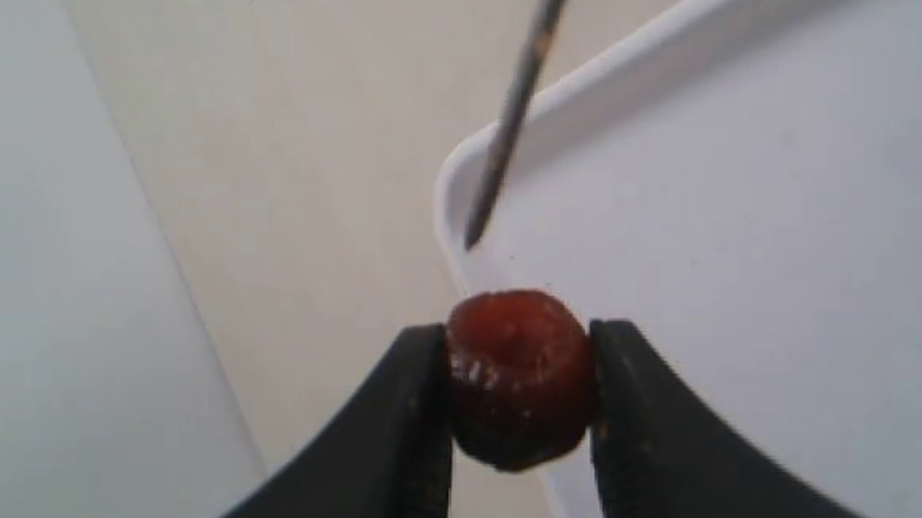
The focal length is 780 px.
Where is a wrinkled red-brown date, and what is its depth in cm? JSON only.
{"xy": [520, 351], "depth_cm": 10.6}
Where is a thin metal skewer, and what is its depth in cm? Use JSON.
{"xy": [542, 34], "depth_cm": 24.2}
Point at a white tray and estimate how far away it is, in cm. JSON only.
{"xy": [774, 180], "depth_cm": 20.3}
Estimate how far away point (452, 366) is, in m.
0.106
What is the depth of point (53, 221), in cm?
41.1
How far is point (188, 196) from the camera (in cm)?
41.0
